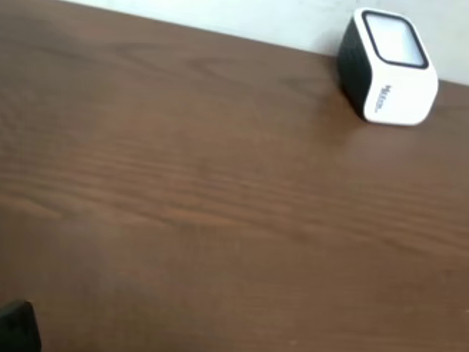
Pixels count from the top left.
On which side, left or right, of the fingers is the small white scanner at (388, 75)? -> right
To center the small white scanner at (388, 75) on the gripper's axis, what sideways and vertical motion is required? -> right: 5.4 inches, down: 2.2 inches
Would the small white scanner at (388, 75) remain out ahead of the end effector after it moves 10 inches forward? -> yes
